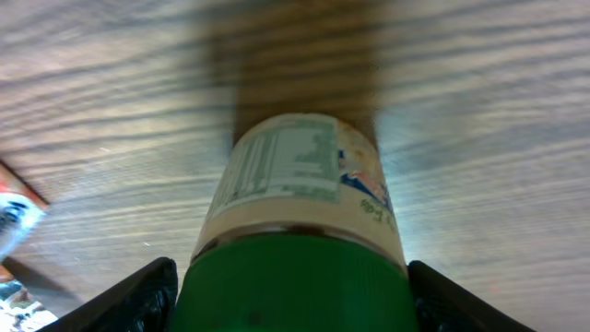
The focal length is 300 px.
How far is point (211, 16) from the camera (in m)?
0.098
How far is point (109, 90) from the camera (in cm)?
11.9
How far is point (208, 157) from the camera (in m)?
0.136
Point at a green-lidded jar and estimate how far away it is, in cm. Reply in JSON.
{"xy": [279, 282], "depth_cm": 6.2}
